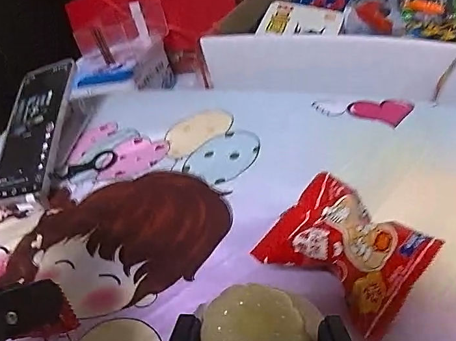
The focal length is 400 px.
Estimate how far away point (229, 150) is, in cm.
31.2
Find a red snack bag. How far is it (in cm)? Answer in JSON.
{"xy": [329, 229], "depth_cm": 19.0}
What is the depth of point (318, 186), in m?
0.230
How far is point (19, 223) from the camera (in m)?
0.303
